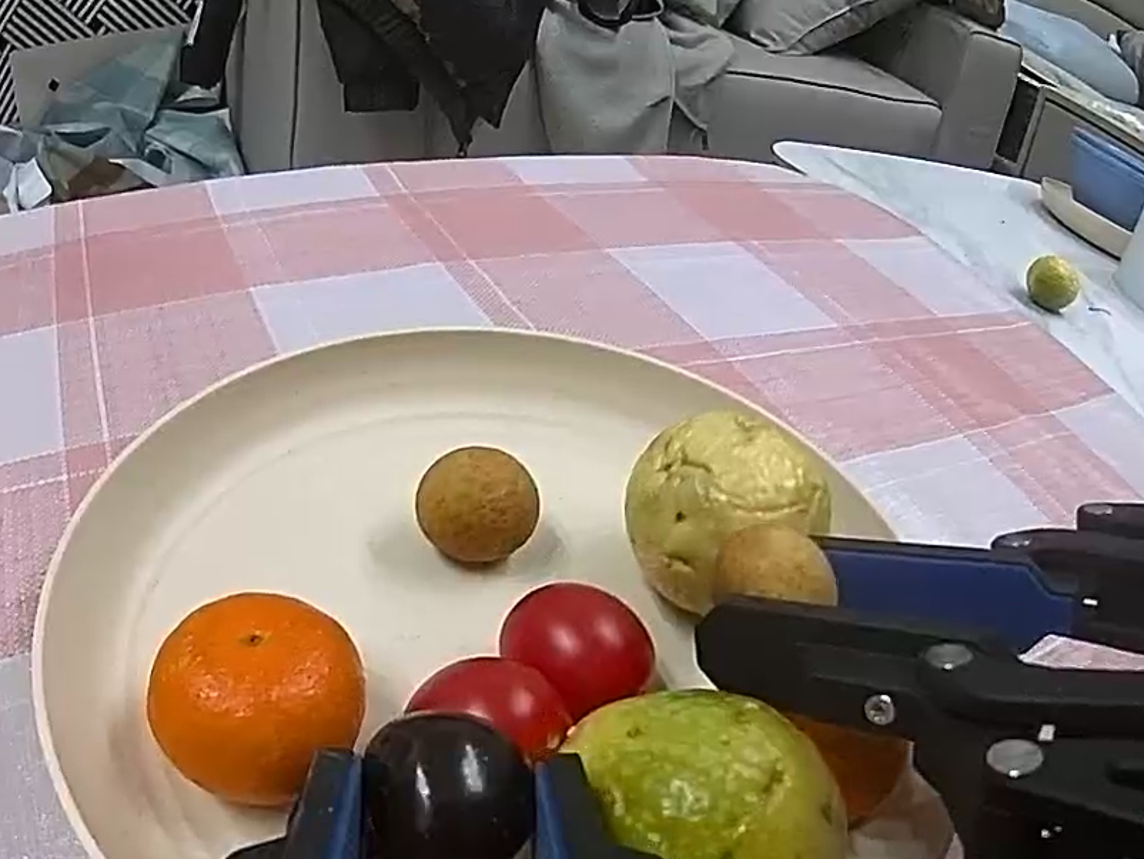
Consider two statements: the yellow wrinkled fruit at (723,487) is to the right of the brown longan, and the yellow wrinkled fruit at (723,487) is to the left of the brown longan. Which statement holds, the first claim or the second claim? The first claim
If someone viewed this photo upside down, would the brown longan look higher than the dark plum to them? No
To shift a digital zoom from framing the yellow wrinkled fruit at (723,487) to framing the brown longan, which horizontal direction must the view pan in the image, left or right? Left
Would the small green fruit at (1054,283) be in the half of this photo touching the neighbouring image if the neighbour went on the left? No
If you cut the picture in two and binned the half without the small green fruit at (1054,283), which half, right or left, did you bin? Left
Which side of centre would the cream plate at (241,451) appear on in a copy of this photo wrongly mirrored left-to-right twice, left or right? Left
